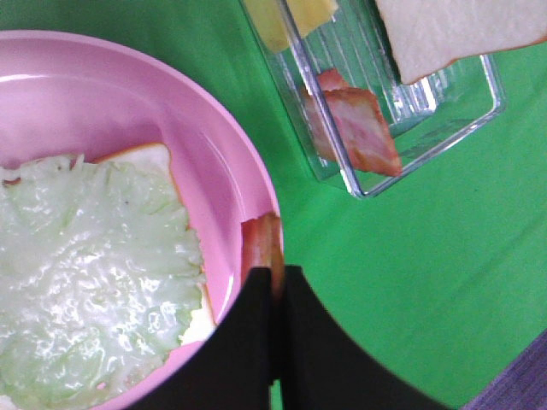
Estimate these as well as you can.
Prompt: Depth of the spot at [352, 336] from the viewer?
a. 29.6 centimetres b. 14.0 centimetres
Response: a.

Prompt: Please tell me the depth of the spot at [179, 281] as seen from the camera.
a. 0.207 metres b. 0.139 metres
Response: a.

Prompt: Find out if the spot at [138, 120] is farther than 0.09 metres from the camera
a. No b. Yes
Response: b.

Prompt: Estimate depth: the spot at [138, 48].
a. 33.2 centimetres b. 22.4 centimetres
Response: b.

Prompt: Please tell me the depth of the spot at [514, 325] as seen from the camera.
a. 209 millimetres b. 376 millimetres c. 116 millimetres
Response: b.

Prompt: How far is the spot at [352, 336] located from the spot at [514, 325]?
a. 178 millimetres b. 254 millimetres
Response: a.

